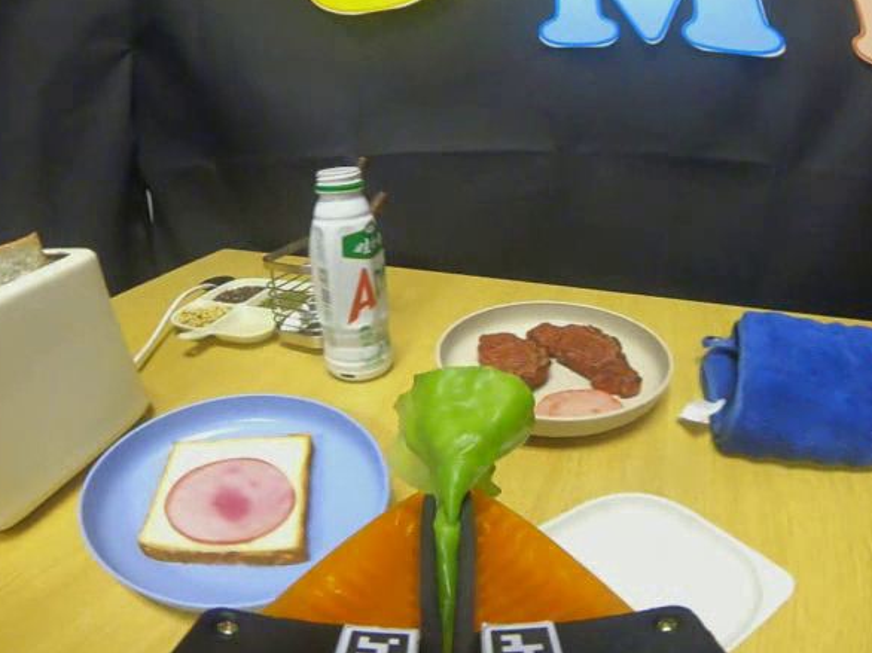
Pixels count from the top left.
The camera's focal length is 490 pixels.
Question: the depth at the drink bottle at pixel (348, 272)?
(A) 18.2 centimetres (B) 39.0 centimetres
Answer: B

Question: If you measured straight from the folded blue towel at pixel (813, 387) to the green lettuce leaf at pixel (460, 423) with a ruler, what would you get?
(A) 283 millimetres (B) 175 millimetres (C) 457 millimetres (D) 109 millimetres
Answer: A

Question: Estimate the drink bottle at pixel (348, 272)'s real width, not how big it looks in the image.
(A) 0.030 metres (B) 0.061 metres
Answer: B

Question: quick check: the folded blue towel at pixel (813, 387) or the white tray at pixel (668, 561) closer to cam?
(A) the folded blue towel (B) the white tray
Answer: B

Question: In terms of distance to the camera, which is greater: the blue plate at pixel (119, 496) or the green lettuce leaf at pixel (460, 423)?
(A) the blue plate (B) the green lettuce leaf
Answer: A

